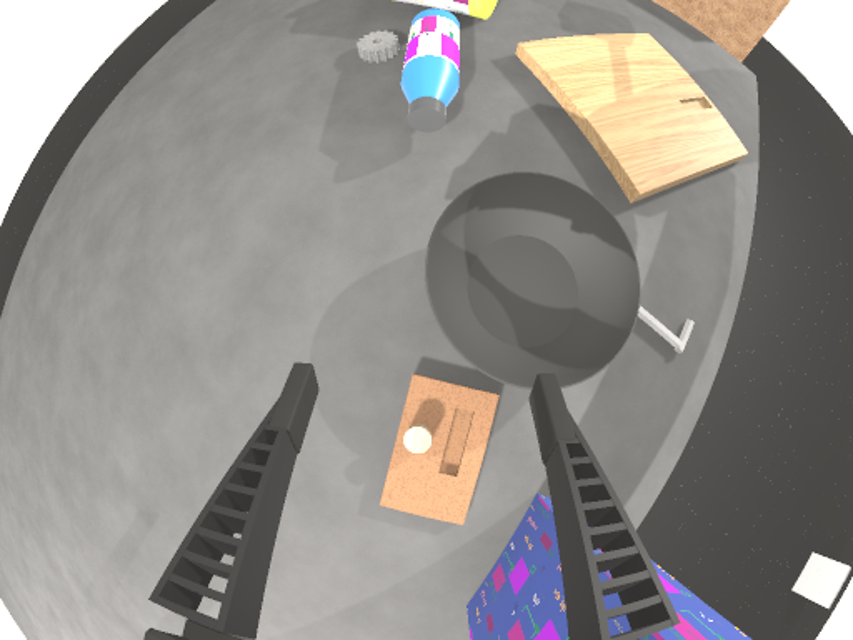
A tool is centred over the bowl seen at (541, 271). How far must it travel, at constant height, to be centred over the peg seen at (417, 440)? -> 12.5 centimetres
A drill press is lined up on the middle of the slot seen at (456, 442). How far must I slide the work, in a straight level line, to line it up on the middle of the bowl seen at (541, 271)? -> 11.6 centimetres
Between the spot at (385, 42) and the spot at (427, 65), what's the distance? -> 10.2 centimetres
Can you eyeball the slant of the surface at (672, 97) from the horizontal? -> 1 deg
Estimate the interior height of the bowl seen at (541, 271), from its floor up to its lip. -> 4.3 centimetres
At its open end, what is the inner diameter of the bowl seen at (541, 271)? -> 13.7 centimetres
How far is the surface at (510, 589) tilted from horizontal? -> 90 deg
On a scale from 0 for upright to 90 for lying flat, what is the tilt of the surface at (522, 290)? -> 90 deg
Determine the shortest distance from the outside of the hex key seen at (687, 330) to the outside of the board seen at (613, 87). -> 8.4 centimetres
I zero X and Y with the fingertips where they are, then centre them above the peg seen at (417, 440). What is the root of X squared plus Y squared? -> 3.8 centimetres
